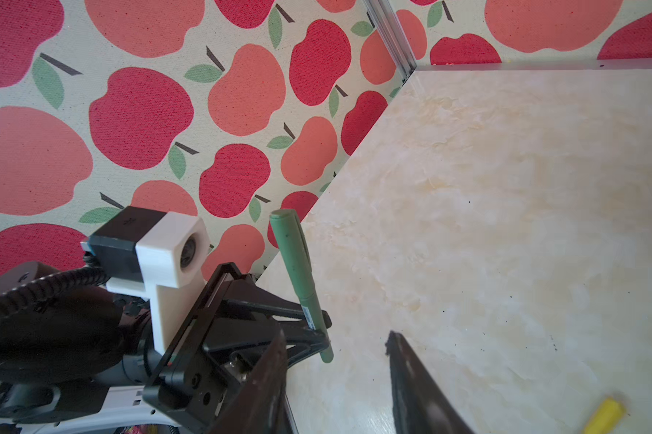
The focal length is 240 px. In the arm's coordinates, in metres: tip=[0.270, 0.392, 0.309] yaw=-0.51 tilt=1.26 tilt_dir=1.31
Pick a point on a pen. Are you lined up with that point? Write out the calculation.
Pen: pixel (297, 263)
Going straight down, the gripper lands at: (491, 398)
Gap right in the image ≈ -0.028 m
Gap up in the image ≈ 0.043 m
Image right, in the arm's axes = (cos(yaw), sin(yaw)) = (cos(-0.51), sin(-0.51)) = (0.873, -0.488)
Image up, in the arm's axes = (-sin(yaw), cos(yaw)) = (0.488, 0.873)
Move = gap right × image right + gap up × image up = -0.028 × (0.873, -0.488) + 0.043 × (0.488, 0.873) = (-0.003, 0.051) m
Target = tip + move = (0.270, 0.392) + (-0.003, 0.051) = (0.267, 0.443) m
Distance to move = √((-0.003)² + 0.051²) = 0.051 m
Lined up (within 0.02 m)? 0.051 ≥ 0.02, so no
